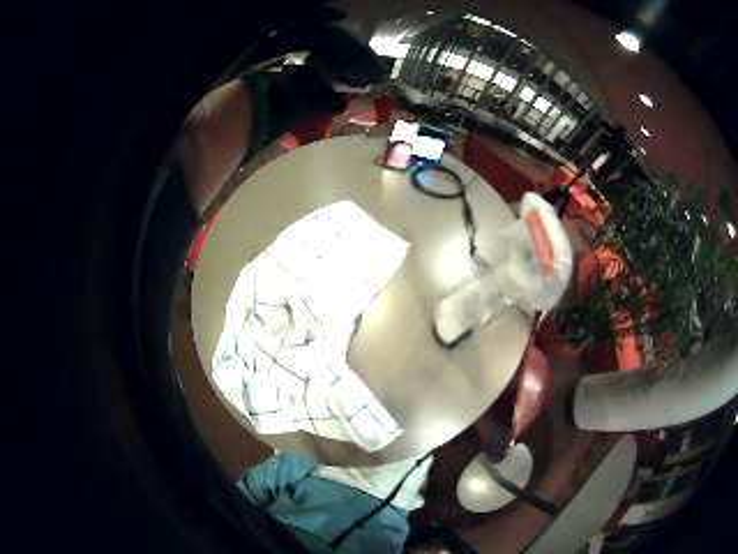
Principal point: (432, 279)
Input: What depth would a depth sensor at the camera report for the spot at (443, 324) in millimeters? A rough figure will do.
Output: about 274mm
